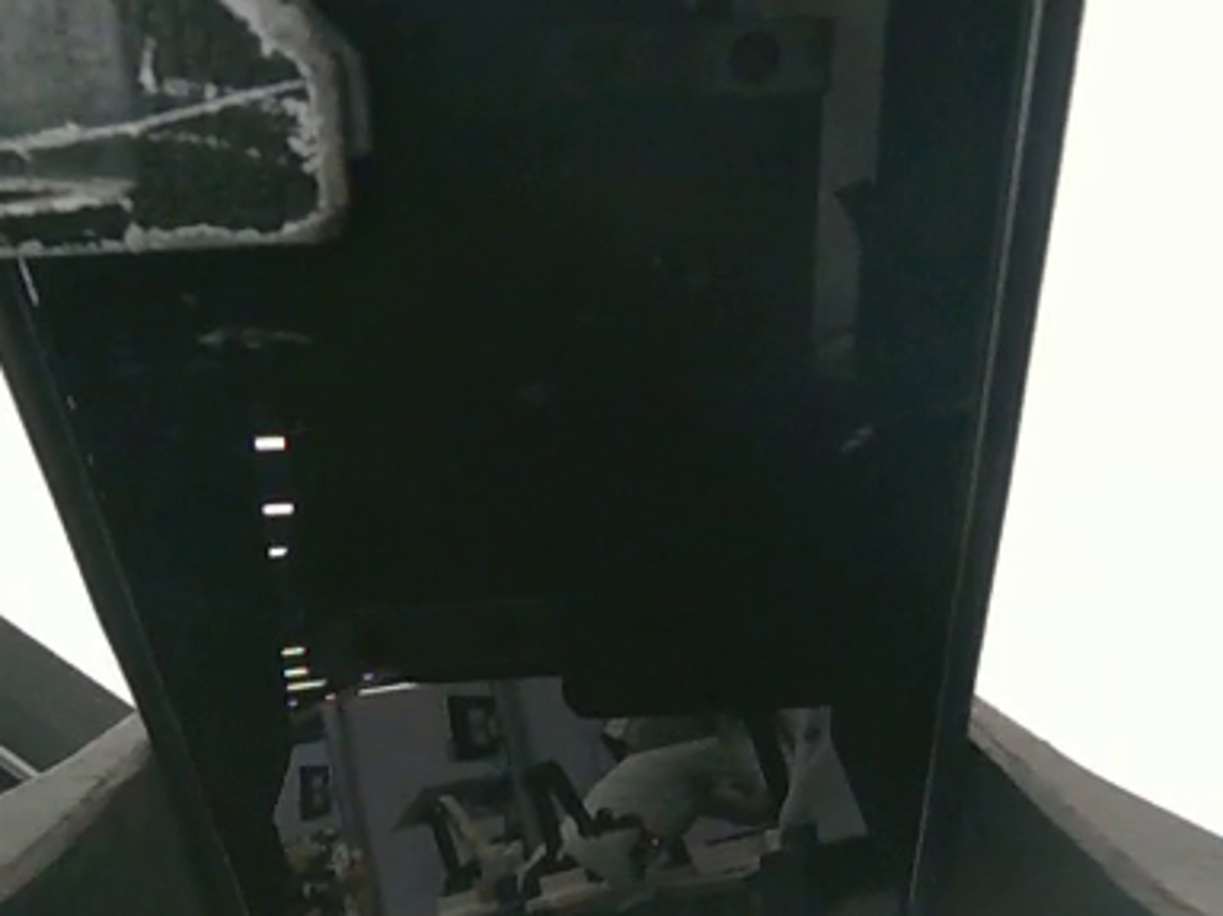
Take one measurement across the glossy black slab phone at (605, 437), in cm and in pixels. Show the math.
Actual span ≈ 7.7 cm
Endpoints: (0, 351), (1002, 494)
Span in the image = √((1002 - 0)² + (494 - 351)²) = 1012 px
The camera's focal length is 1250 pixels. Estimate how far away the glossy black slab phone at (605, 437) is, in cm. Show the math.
Depth = focal length × actual span / span in the image = 1250 × 7.7 / 1012 = 9.5 cm
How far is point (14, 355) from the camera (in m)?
0.091
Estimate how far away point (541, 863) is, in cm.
12.1
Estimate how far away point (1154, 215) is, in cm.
28.6
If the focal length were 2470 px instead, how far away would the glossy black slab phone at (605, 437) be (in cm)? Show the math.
Depth = focal length × actual span / span in the image = 2470 × 7.7 / 1012 = 18.8 cm
